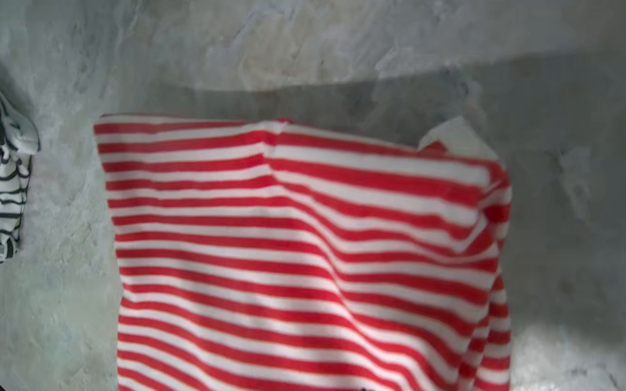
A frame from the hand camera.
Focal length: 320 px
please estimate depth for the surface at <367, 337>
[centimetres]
Approximately 12.3 cm.
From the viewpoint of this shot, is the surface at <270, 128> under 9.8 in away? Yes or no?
yes
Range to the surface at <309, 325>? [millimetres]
That's 145 mm.
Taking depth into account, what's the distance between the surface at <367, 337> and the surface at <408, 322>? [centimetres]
~1.9 cm
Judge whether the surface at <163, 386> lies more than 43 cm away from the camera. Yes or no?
no
